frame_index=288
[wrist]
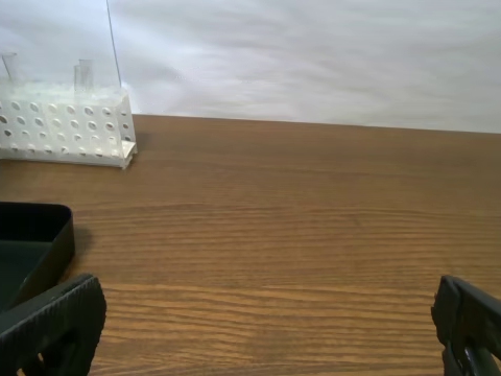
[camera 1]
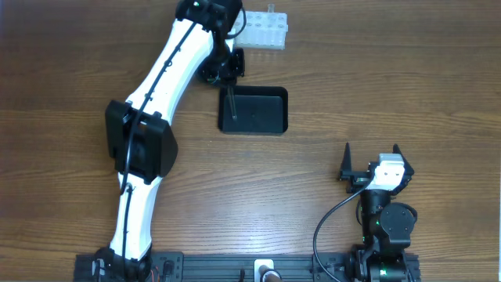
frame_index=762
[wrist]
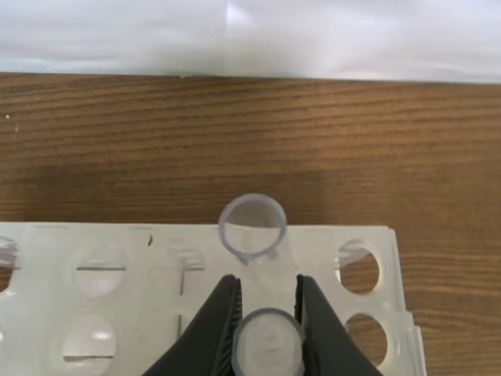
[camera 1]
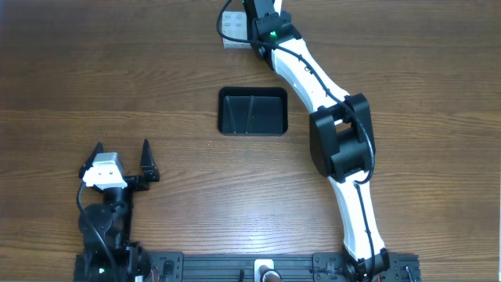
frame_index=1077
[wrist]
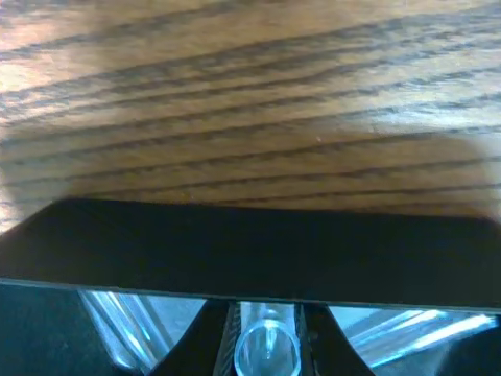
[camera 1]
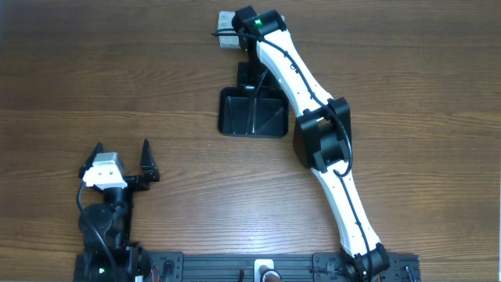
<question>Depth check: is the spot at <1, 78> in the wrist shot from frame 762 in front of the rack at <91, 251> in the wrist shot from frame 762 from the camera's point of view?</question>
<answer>No.</answer>
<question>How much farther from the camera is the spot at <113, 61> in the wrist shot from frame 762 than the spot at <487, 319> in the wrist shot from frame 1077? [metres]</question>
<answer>0.117 m.</answer>
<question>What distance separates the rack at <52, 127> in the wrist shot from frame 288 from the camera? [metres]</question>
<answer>0.440 m.</answer>
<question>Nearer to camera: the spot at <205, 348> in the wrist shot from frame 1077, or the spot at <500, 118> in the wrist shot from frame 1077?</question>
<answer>The spot at <205, 348> in the wrist shot from frame 1077.</answer>
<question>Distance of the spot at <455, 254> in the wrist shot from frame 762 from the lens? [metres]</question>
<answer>0.213 m.</answer>
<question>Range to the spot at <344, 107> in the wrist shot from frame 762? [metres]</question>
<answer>0.250 m.</answer>
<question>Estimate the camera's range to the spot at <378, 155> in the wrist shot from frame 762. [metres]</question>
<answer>0.237 m.</answer>
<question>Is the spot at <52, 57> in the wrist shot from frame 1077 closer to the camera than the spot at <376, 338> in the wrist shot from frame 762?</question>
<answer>Yes.</answer>
